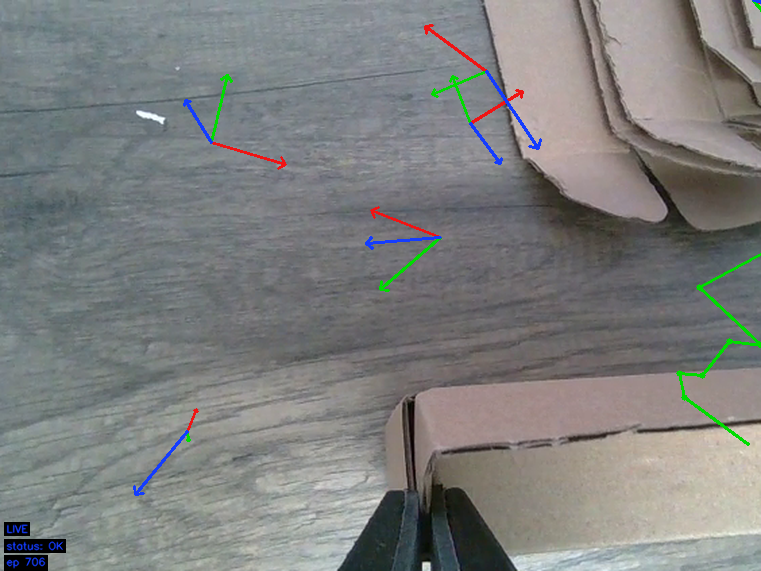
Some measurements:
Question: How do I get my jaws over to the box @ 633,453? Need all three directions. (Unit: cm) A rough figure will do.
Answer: Right: 4 cm, up: 1 cm and forward: 1 cm.

